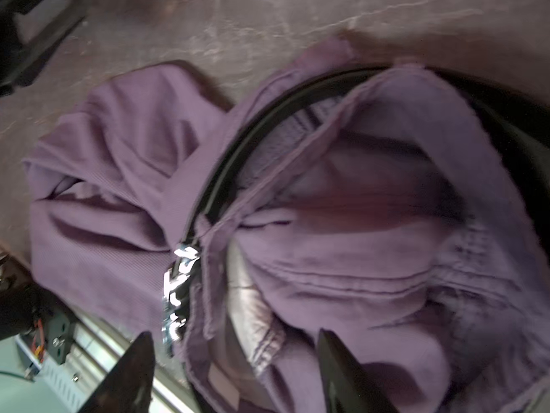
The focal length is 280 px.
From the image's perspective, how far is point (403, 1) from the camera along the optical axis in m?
0.21

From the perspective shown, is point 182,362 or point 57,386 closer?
point 182,362

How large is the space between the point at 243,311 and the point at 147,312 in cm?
15.5

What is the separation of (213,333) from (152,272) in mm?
104

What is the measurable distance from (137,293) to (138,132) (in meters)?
0.16

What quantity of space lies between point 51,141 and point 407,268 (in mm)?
394

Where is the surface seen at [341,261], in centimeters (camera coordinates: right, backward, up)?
(3.7, -17.6, -3.0)

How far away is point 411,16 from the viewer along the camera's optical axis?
0.688 ft

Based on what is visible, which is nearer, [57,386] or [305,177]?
[305,177]

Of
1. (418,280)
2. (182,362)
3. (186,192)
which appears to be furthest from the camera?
(186,192)

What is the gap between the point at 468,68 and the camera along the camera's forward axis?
200 millimetres

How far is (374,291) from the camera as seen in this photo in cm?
17.5

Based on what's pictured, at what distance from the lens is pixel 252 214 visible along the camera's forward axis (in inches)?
7.38

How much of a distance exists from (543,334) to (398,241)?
0.07 meters

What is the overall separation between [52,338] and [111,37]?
0.40m

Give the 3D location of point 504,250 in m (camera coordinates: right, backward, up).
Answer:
(0.112, -0.159, -0.020)

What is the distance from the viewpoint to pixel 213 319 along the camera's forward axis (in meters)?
0.20

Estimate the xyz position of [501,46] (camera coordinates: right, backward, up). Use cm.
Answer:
(13.9, -19.3, 9.3)

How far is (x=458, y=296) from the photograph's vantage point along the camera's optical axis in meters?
0.18

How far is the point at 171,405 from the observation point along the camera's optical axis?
0.978 ft

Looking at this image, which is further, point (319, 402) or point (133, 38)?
point (133, 38)

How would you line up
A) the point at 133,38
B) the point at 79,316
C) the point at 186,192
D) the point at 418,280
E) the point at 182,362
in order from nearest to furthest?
the point at 418,280 < the point at 182,362 < the point at 186,192 < the point at 133,38 < the point at 79,316

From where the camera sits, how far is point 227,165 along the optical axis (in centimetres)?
18.9
